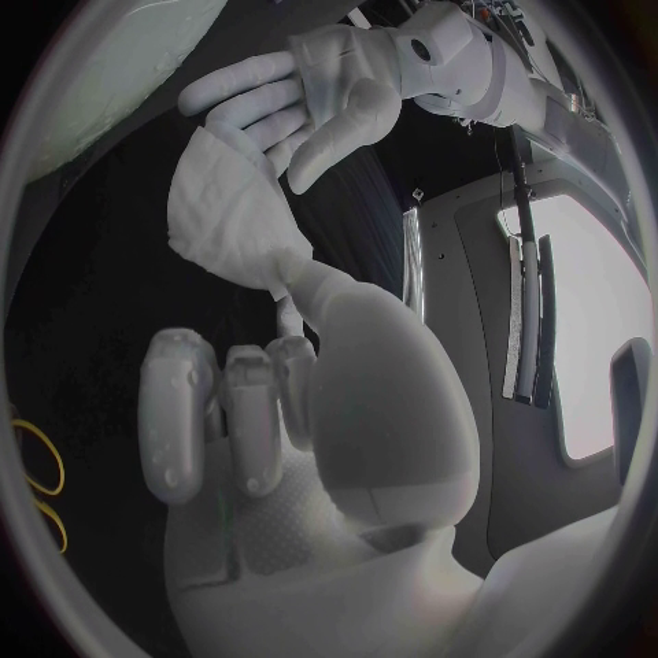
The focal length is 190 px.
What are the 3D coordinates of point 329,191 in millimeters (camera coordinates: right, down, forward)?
(37, -704, 1057)

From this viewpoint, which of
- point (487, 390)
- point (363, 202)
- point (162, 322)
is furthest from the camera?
point (363, 202)

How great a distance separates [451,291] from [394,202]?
1.38 meters

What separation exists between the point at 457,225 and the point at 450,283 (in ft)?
2.34

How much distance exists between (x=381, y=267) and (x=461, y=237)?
1.08 m

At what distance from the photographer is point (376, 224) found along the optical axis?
5.184ft

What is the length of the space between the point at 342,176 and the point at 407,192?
1.71 metres

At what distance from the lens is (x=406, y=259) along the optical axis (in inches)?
82.87

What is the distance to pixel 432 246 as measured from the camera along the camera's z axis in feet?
6.17

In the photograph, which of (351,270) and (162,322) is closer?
(162,322)

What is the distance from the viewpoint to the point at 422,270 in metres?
1.85

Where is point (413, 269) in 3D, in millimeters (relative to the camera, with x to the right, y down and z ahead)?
(1043, -554, 1967)

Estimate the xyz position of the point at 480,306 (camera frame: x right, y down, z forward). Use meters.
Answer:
(1.329, -0.151, 1.232)

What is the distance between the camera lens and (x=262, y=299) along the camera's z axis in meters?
0.61

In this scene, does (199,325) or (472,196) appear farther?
(472,196)

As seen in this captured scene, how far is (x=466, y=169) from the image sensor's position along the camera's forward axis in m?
1.69

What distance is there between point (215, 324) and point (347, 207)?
3.621ft

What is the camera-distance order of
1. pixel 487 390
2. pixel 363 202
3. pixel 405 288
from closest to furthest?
pixel 487 390
pixel 363 202
pixel 405 288

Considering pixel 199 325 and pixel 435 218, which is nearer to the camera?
pixel 199 325

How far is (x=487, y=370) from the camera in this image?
1.02 metres

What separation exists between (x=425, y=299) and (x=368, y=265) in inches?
30.94

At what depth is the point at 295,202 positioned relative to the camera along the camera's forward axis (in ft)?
2.66

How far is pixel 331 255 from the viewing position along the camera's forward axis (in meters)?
1.00
